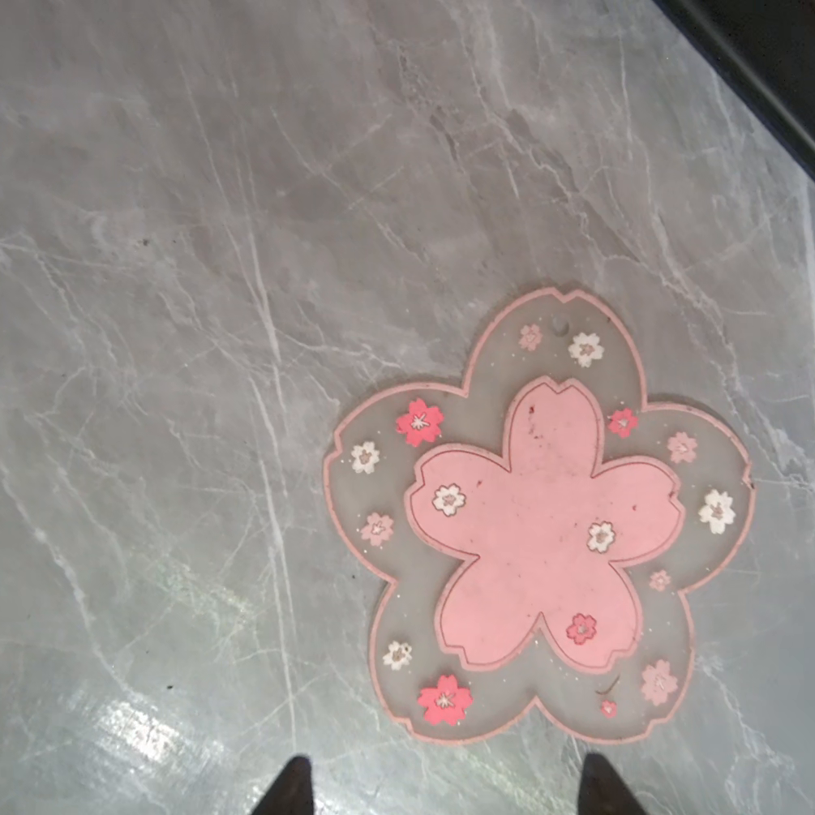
<question>How wide is the flower coaster, so I know how far to open the claw? Give it in centimeters.</question>
<answer>About 15.0 cm.</answer>
<question>What's the depth to the flower coaster? Give it in centimeters.</question>
<answer>About 19.4 cm.</answer>
